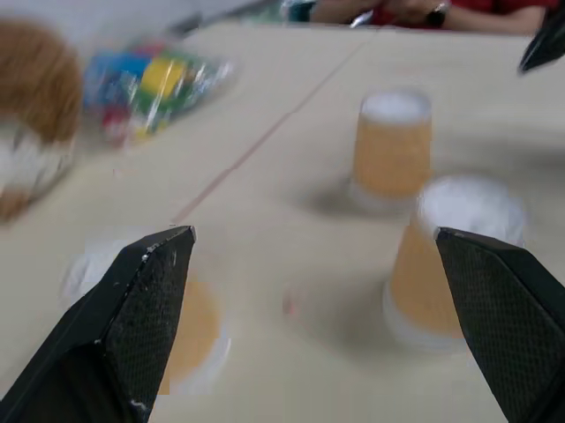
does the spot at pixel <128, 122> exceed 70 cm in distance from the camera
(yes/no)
No
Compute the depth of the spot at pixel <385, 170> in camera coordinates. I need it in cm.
The camera is 26.9 cm from the spot at pixel <385, 170>.
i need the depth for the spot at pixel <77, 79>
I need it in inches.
I'd say 13.0 in.
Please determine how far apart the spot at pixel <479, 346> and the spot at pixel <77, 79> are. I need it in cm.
I'd say 38.2 cm.
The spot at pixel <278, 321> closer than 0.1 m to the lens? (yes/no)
No
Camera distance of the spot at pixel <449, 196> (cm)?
Somewhere near 18.7 cm.
